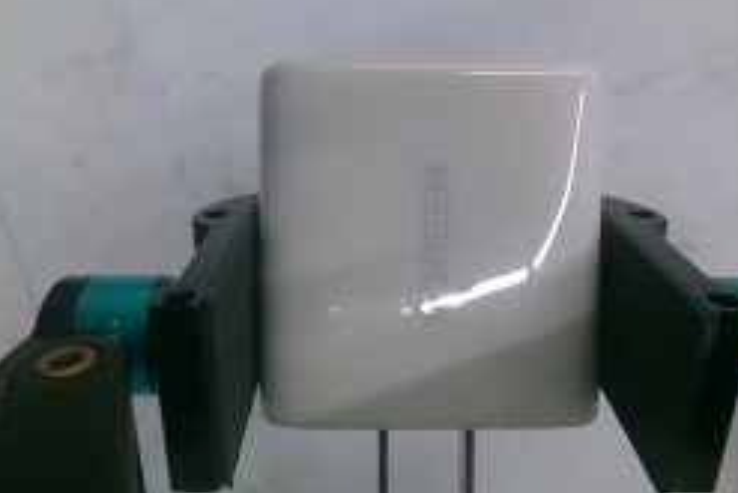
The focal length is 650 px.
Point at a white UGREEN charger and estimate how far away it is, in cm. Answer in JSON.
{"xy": [431, 192], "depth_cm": 9.2}
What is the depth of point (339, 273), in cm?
9.3
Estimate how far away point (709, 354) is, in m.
0.072
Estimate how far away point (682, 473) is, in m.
0.078
